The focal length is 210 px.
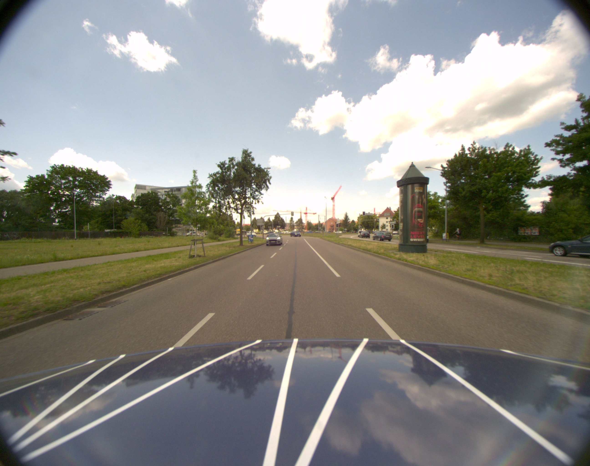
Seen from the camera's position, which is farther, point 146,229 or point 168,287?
point 146,229

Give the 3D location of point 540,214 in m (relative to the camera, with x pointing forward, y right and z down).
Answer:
(23.00, 27.16, -2.27)

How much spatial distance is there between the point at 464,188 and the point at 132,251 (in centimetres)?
3199

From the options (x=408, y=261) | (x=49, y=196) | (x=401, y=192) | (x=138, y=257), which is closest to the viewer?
(x=408, y=261)

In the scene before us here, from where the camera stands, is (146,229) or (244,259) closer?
(244,259)

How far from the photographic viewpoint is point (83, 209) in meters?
54.2

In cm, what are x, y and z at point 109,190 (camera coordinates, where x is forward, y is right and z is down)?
(6057, -5445, -1320)

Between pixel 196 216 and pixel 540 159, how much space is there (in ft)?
102

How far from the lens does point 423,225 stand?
1180cm

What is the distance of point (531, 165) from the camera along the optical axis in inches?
810

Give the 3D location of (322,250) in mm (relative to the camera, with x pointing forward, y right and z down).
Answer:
(17312, 2168, 1302)

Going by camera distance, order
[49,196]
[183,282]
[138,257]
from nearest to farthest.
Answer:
[183,282], [138,257], [49,196]

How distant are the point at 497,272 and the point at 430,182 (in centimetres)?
666

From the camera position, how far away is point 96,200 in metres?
58.5

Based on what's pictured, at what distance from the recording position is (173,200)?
69.9 metres

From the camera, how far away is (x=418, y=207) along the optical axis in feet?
38.6

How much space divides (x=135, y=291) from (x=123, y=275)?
2.99 meters

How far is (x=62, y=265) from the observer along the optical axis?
10.4 metres

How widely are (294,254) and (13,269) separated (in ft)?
46.2

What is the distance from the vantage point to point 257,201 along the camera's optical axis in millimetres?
25028

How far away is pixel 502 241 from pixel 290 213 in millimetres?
34358

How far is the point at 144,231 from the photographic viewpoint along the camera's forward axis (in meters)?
62.5
